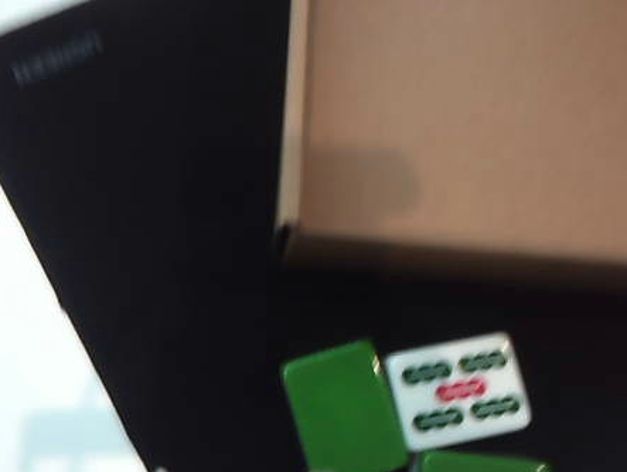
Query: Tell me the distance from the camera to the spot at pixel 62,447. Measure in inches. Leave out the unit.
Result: 8.8
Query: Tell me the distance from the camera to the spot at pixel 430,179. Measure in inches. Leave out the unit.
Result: 10.2
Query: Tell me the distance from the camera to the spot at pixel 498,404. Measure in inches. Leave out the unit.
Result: 8.6
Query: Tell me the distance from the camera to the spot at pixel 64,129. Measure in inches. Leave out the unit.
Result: 9.9
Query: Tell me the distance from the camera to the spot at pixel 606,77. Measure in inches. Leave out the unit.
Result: 11.0
